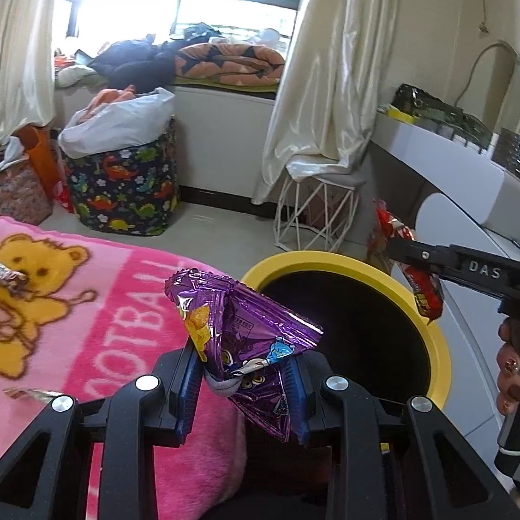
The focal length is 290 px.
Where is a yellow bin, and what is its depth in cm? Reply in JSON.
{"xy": [378, 343], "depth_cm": 37.6}
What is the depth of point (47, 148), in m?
1.236
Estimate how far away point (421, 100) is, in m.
0.925
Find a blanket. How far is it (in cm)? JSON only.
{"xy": [224, 64], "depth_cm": 111.7}
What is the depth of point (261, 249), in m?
1.331
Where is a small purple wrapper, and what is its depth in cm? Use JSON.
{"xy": [240, 331], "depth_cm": 10.1}
